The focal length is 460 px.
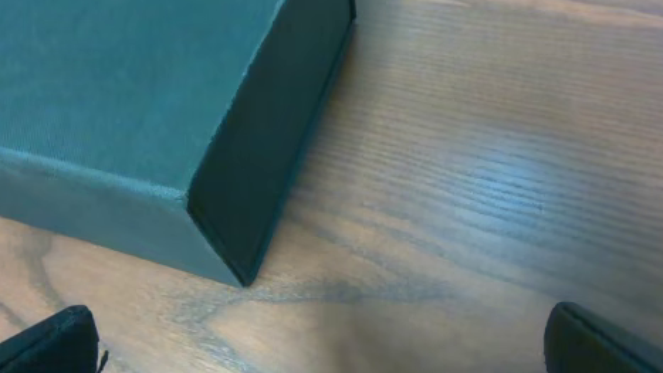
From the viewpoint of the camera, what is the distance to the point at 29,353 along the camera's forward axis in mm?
75

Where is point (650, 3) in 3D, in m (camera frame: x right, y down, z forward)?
(0.185, -0.107, 0.269)

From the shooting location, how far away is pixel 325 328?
0.635 ft

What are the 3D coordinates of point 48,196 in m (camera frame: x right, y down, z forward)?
(-0.109, 0.004, 0.172)

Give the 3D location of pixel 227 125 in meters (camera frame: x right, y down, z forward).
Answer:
(-0.035, -0.021, 0.153)

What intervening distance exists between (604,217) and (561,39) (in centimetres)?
11.3

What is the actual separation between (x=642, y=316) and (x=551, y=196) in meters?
0.059

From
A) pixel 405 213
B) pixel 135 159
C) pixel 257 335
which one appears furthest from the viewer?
pixel 405 213

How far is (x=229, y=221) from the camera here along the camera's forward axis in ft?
0.553

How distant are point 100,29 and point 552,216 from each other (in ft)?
0.683

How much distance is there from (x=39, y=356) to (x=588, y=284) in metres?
0.193

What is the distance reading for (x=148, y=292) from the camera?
0.209 meters

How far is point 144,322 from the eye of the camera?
20.2cm

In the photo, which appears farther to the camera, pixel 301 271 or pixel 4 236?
pixel 4 236

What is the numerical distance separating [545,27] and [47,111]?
259 millimetres

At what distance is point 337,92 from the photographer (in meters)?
0.258

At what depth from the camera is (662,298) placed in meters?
0.187

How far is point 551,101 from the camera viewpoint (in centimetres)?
24.1

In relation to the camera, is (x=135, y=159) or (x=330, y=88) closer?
(x=135, y=159)

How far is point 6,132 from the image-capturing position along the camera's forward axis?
156 millimetres

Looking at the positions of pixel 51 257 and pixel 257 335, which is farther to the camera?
pixel 51 257

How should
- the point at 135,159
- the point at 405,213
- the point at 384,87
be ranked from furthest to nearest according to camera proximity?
the point at 384,87
the point at 405,213
the point at 135,159

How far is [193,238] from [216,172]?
0.090 feet
